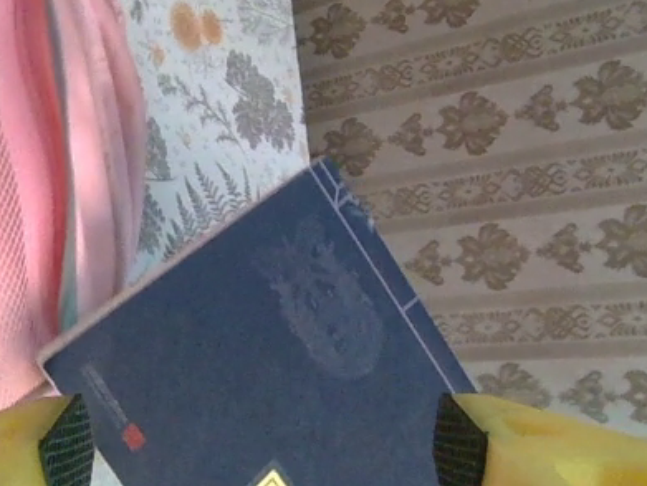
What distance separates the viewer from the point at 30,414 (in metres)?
0.08

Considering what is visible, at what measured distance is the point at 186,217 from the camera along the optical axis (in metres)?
0.46

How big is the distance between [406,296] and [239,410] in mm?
82

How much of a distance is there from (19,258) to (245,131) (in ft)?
1.30

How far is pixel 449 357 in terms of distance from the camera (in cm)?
27.0

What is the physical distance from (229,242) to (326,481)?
0.301 ft

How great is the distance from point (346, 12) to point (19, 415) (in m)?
0.73

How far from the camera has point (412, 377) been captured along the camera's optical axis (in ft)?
0.85

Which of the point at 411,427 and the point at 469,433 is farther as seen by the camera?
the point at 411,427

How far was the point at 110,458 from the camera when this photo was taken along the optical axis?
19.7 centimetres

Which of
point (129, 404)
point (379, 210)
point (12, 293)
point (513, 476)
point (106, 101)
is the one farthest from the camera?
point (379, 210)

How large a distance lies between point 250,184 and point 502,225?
0.905 feet

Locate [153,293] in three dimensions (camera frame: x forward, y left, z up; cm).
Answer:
(20.9, 5.6, -1.7)

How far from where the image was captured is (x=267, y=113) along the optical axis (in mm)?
604

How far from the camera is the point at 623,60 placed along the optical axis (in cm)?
63.8

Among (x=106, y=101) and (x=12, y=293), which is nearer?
(x=12, y=293)

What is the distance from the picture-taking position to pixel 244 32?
1.903 ft

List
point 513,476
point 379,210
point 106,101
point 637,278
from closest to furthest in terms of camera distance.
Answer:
point 513,476 → point 106,101 → point 637,278 → point 379,210

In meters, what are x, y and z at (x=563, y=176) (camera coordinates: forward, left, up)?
(0.659, -0.235, 0.067)

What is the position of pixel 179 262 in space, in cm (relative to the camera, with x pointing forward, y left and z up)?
(21.6, 4.9, -0.6)

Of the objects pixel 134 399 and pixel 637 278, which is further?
pixel 637 278

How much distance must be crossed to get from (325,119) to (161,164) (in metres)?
0.35

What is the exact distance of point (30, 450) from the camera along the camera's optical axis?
2.85 inches
